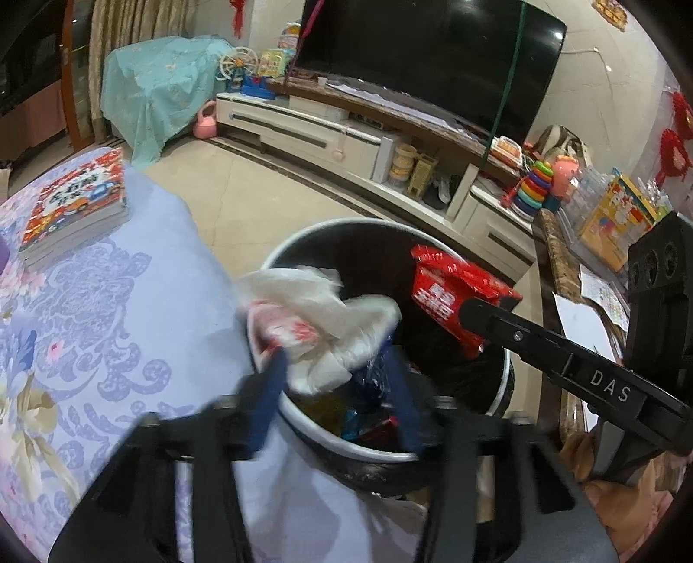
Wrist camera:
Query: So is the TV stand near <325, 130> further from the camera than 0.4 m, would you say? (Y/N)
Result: Y
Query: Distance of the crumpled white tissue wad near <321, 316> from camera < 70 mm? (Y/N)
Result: N
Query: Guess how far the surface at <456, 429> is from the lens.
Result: 6.2 cm
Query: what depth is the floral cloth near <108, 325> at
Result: 15.0 cm
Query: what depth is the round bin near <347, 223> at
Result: 22.9 cm
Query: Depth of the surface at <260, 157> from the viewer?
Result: 132.8 cm
